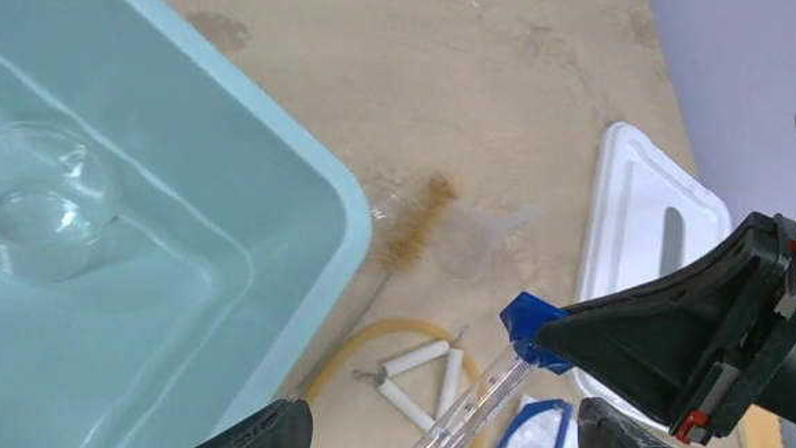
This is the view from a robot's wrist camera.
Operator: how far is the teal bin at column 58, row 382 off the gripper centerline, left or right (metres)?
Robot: Left: 0.202 metres
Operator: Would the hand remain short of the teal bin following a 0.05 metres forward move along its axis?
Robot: Yep
